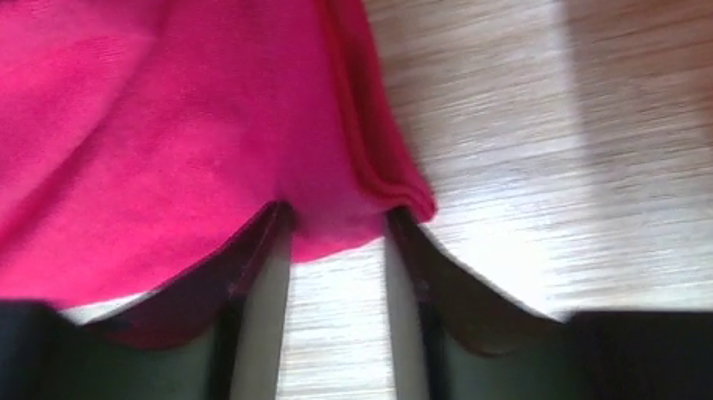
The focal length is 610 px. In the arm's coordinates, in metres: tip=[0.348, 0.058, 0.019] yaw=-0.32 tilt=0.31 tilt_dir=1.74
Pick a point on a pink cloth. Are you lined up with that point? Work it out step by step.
Pink cloth: at (109, 42)
Where the gripper would land: (335, 208)
Error right in the picture ~ -0.052 m
Error up in the picture ~ 0.040 m
Picture right, in the arm's axes = (cos(yaw), sin(yaw)) = (cos(-0.32), sin(-0.32)) = (0.949, -0.315)
Picture up, in the arm's axes = (-sin(yaw), cos(yaw)) = (0.315, 0.949)
Move = error right * picture right + error up * picture up = -0.052 * (0.949, -0.315) + 0.040 * (0.315, 0.949) = (-0.037, 0.054) m
Target = tip + move = (0.348, 0.058) + (-0.037, 0.054) = (0.311, 0.112) m
Length of the move = sqrt((-0.037)**2 + 0.054**2) = 0.065 m
Lined up (within 0.02 m)? 0.065 >= 0.02, so no
